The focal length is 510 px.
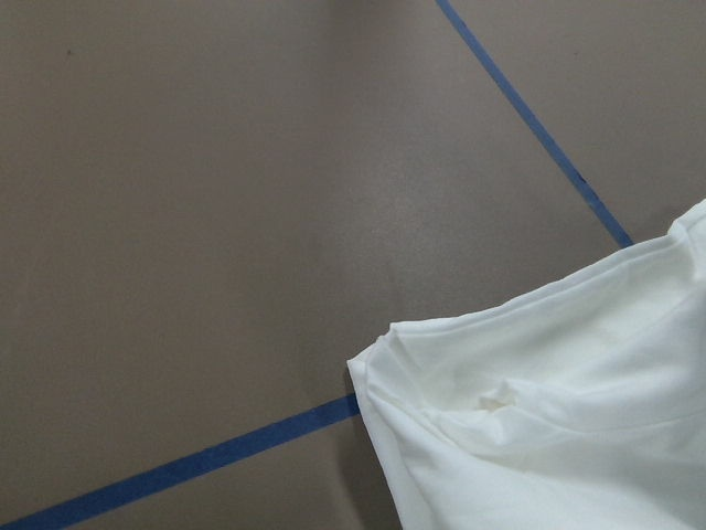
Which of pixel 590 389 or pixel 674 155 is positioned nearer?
pixel 590 389

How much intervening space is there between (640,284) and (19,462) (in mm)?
323

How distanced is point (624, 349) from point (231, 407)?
0.663ft

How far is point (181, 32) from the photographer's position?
36.3cm

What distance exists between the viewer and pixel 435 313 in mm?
271

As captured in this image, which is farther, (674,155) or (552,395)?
(674,155)

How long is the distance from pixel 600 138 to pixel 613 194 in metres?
0.048

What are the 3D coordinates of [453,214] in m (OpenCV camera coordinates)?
(0.060, -0.032, 0.305)

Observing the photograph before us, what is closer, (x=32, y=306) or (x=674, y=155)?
(x=32, y=306)

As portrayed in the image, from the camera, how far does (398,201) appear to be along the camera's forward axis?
0.306m

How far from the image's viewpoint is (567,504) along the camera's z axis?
226 millimetres

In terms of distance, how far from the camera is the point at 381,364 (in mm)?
248

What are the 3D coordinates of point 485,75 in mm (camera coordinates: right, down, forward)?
(95, -138, 369)

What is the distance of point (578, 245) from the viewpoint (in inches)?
11.86

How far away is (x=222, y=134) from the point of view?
12.61 inches

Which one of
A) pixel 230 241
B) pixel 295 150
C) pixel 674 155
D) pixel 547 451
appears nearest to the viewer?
pixel 547 451

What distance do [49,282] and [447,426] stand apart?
0.693ft

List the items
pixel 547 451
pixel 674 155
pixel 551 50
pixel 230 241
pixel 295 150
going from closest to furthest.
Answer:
pixel 547 451
pixel 230 241
pixel 295 150
pixel 674 155
pixel 551 50

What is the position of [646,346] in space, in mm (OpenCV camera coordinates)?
(155, 41, 271)

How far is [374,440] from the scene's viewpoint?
23.2 centimetres

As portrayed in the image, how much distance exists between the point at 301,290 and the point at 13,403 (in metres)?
0.142

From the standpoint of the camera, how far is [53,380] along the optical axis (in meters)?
0.239

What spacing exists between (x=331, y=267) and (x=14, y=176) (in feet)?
0.620
